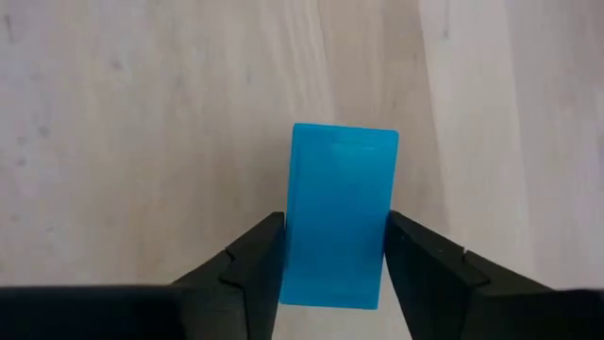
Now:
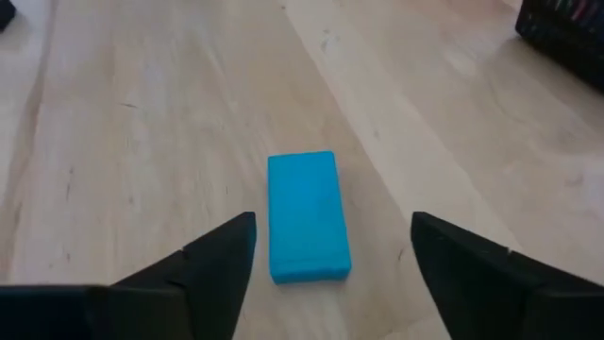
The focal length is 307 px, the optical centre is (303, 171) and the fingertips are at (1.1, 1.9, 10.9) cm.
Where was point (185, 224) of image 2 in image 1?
[194, 111]
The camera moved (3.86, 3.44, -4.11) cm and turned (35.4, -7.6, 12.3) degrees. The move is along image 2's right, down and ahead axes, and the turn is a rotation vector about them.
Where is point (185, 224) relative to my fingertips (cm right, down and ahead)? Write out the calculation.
Same point in image 1: (194, 111)
Lens distortion: small
Corrected for the turn = (194, 111) rotated by (-35.4, 7.6, -12.3) degrees = (242, 330)
Disparity in y = 330 - 224 = 106 px
Pixels from centre = 330 - 171 = 159 px
Depth = (focal length * move down - pixels from centre * move ahead) / disparity = (307 * 3.44 - 159 * (-4.11)) / 106 = (1056.08 - (-653.49)) / 106 = 1709.57 / 106 = 16.1 cm
Right of the camera = (x - centre x) * depth / focal length = (185 - 303) * 16.1 / 307 = -6.2 cm
Down from the camera = (y - centre y) * depth / focal length = (224 - 171) * 16.1 / 307 = 2.8 cm
From the fingertips = (right, down, depth) - fingertips = (-6.2, 2.8, 16.1) - (1.1, 1.9, 10.9) = (-7.3, 0.9, 5.2) cm
Is that point where the fingertips would close? no
